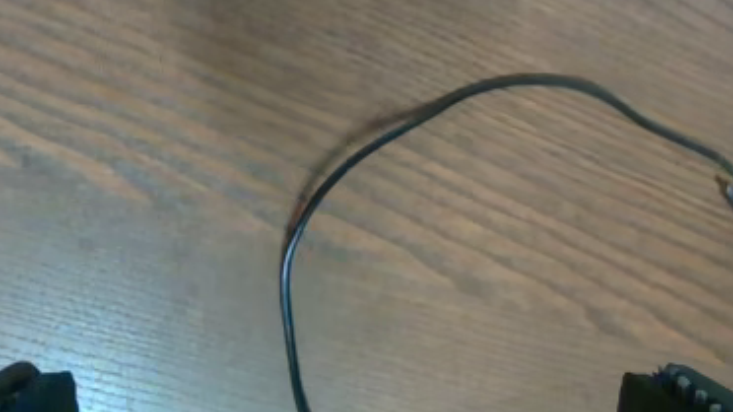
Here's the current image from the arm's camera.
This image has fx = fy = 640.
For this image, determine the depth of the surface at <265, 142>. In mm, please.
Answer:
315
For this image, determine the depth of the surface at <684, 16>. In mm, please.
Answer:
384
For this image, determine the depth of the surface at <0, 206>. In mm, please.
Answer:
282
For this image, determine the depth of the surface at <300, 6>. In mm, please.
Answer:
319
